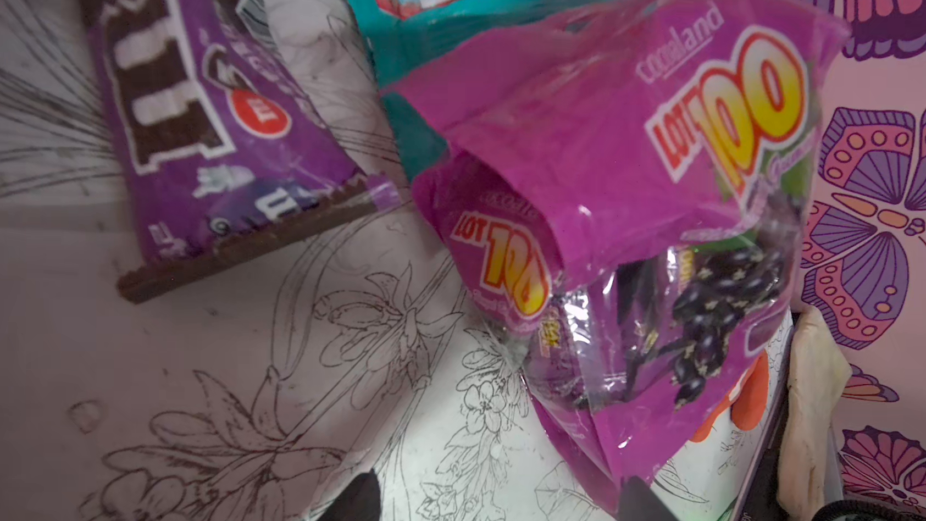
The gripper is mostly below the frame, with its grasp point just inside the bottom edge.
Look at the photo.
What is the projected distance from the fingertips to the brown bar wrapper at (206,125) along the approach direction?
The brown bar wrapper at (206,125): 1.5 centimeters.
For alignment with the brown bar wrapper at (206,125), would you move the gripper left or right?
Left, that's it.
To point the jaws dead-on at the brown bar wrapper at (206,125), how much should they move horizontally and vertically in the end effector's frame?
Shift 5.7 centimeters to the left and 8.2 centimeters up.
